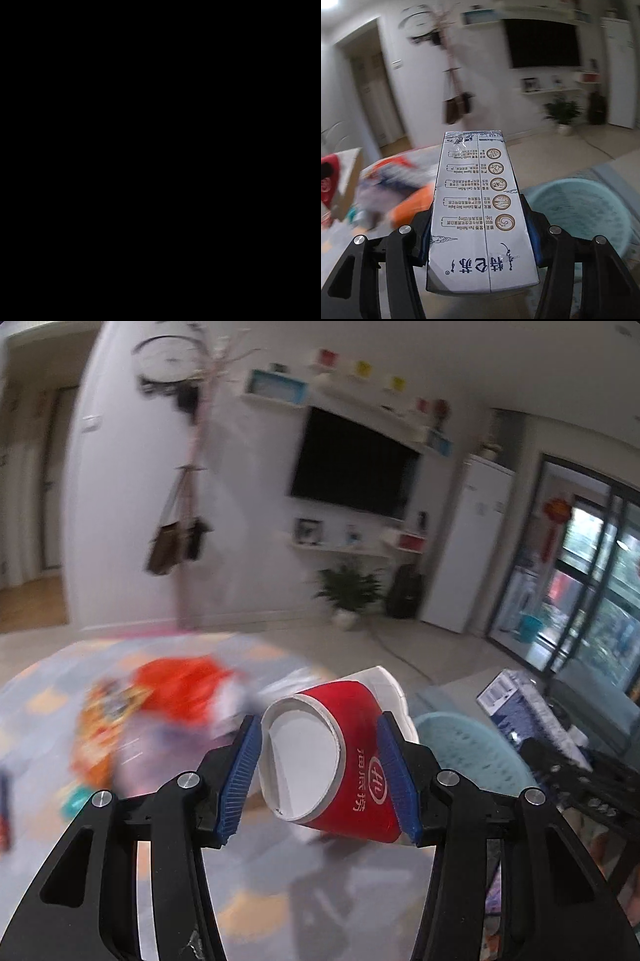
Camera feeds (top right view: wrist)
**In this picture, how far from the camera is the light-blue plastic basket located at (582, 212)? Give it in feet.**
about 1.3 feet

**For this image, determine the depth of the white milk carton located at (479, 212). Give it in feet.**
about 0.3 feet

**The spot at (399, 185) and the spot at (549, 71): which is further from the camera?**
the spot at (549, 71)

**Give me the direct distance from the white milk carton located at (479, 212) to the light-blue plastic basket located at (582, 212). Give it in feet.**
about 1.5 feet

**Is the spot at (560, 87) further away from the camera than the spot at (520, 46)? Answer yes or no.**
yes

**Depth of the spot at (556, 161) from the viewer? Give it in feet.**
about 4.9 feet

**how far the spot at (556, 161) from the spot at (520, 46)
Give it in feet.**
about 4.3 feet

